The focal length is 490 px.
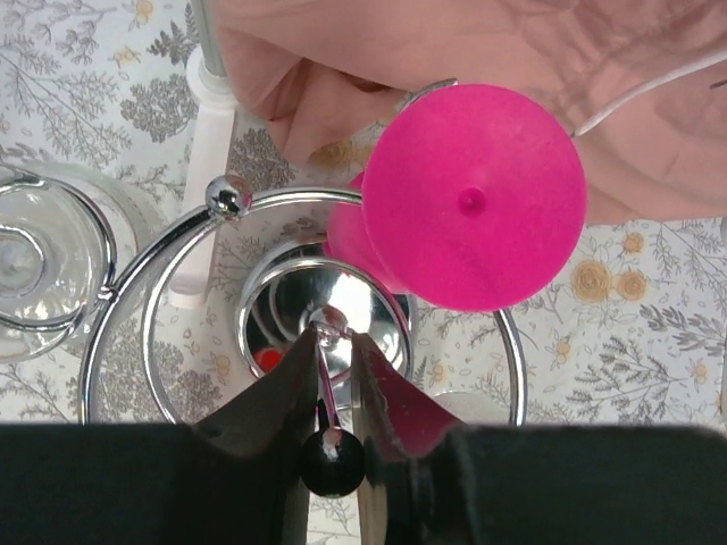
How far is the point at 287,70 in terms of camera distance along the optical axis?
0.316 meters

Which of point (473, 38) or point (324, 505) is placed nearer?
point (473, 38)

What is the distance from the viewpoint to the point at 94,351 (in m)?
0.153

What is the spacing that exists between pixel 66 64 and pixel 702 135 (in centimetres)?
46.5

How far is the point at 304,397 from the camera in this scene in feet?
0.329

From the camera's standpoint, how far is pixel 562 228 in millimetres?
167

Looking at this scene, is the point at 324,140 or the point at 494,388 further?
the point at 494,388

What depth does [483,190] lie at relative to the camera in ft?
0.548

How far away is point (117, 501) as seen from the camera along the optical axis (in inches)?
1.17

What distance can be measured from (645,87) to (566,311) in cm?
24.4

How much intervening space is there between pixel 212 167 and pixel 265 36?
18.0 centimetres

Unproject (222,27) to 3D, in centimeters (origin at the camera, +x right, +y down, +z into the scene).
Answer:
(-6.6, -11.4, 22.5)

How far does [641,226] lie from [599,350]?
0.121m

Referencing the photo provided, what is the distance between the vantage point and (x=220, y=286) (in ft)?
1.310

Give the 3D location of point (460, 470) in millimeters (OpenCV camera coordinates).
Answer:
(7, 13, 33)

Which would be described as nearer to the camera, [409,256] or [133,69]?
[409,256]

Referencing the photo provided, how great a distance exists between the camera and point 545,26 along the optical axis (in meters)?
0.272

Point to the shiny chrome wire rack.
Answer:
(228, 196)
